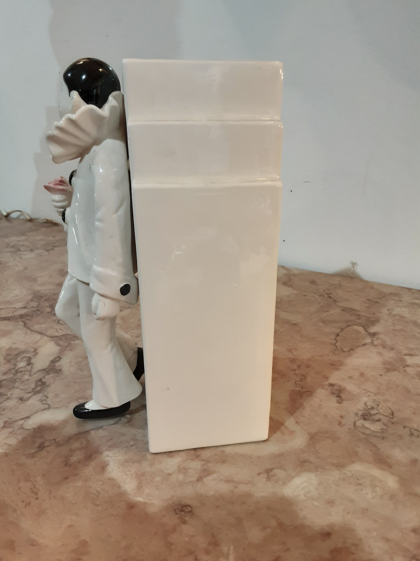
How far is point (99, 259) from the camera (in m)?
0.342
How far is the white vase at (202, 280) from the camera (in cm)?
39.2
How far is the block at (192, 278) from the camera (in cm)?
39.2
